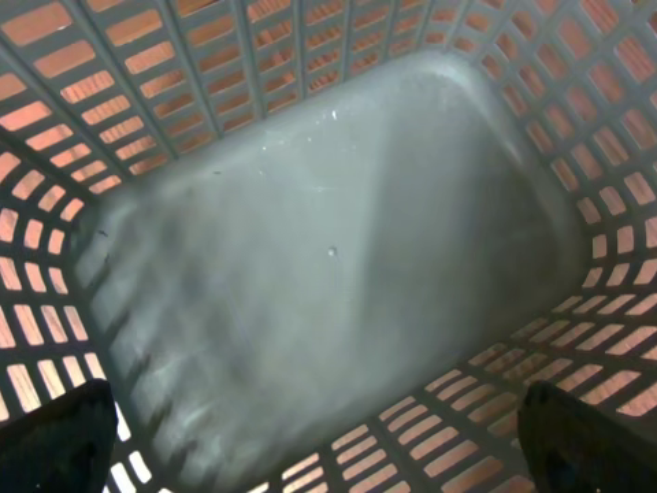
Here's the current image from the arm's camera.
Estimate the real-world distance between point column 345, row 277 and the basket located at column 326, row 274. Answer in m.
0.014
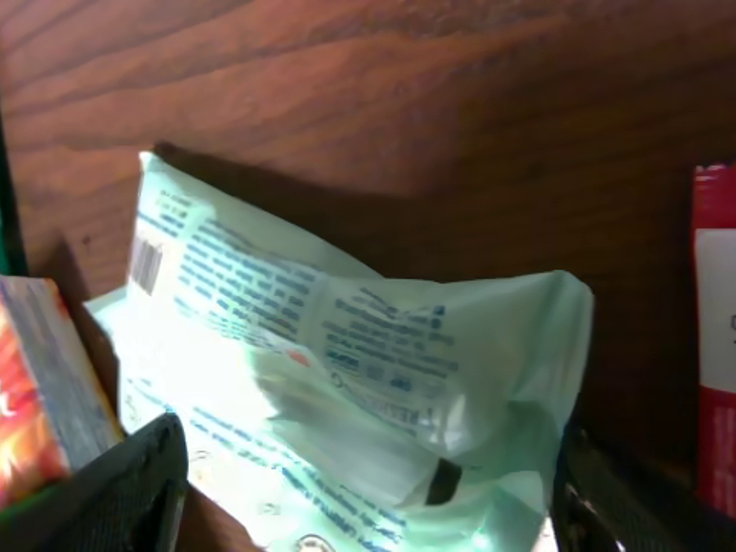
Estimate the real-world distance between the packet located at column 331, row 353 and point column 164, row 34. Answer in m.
0.109
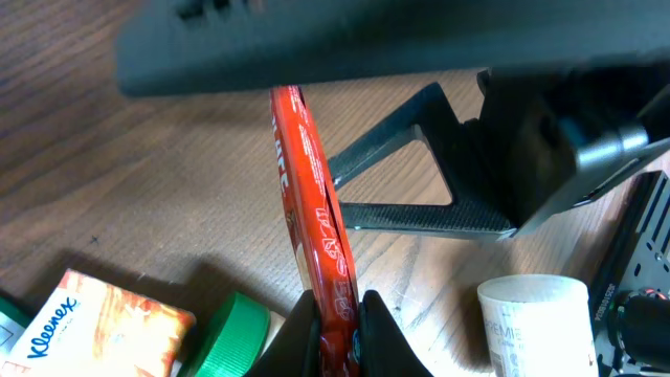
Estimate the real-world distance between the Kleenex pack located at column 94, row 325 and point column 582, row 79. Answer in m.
0.227
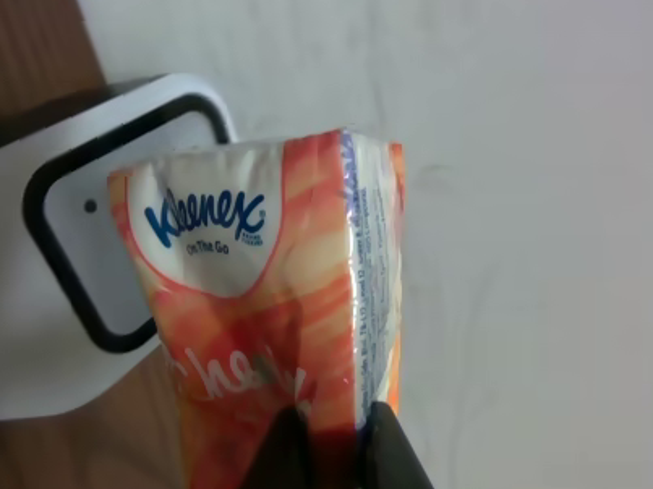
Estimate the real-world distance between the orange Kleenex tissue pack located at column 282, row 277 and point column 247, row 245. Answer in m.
0.008
